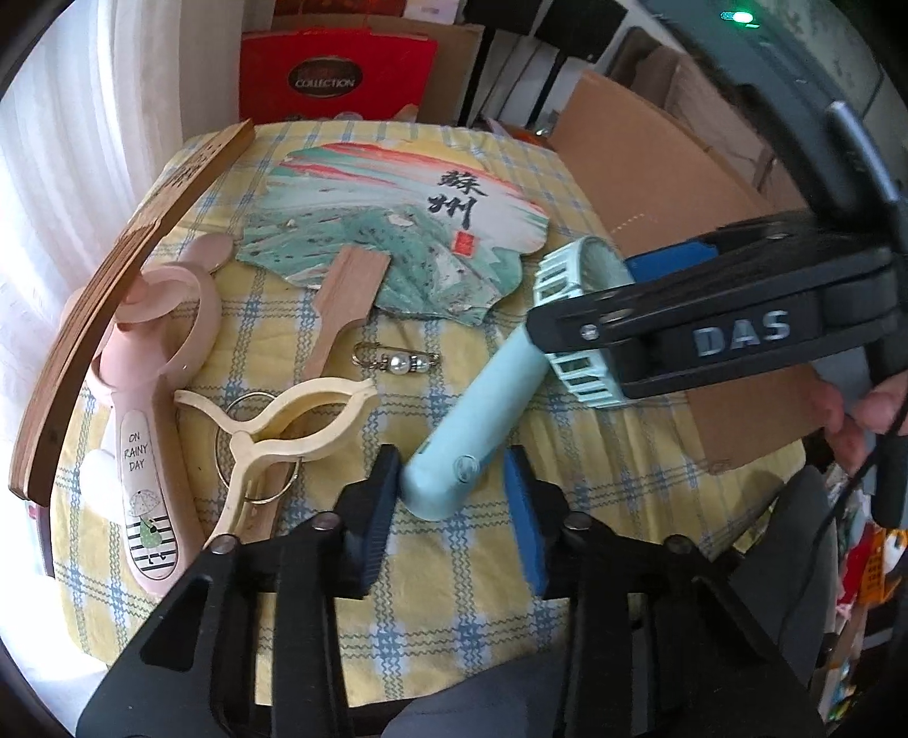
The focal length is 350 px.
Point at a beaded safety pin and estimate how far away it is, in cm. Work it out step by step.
Pixel: (398, 361)
Edge pixels: (353, 353), (434, 367)
Size in pixels = √((434 − 353)² + (367 − 353)²) = 82 px
Actual size ≈ 3.6 cm
Distance = focal length × actual size ÷ size in pixels = 350 × 3.6 ÷ 82 = 15.4 cm
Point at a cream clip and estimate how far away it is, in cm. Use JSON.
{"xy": [273, 420], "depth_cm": 10.7}
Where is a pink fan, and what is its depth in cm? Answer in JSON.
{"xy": [154, 386], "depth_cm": 10.0}
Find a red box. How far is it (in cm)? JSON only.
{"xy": [335, 74], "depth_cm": 37.3}
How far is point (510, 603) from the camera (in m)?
0.11
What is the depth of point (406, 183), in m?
0.21
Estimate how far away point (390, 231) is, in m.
0.18
